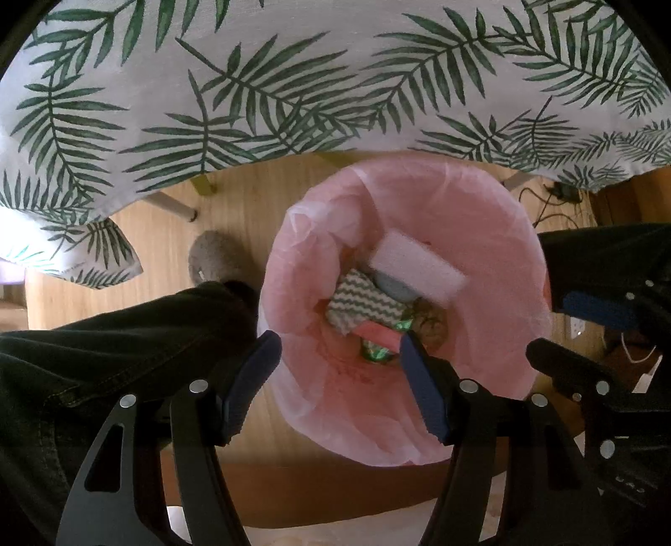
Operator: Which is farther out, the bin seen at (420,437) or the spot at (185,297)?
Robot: the spot at (185,297)
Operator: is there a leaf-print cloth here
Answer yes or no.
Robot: yes
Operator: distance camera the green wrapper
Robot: about 42.4cm
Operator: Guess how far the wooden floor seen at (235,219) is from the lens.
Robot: about 50.6cm
